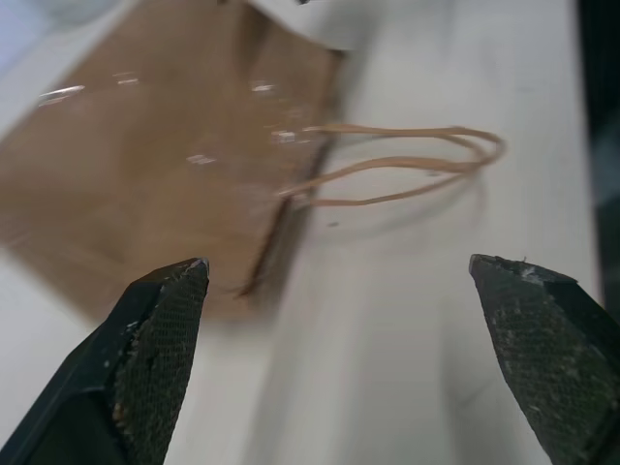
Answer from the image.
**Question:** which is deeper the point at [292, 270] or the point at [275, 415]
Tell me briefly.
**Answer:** My answer is the point at [292, 270].

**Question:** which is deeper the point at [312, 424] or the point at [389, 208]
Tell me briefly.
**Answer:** My answer is the point at [389, 208].

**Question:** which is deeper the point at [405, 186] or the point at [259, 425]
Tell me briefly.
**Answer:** My answer is the point at [405, 186].

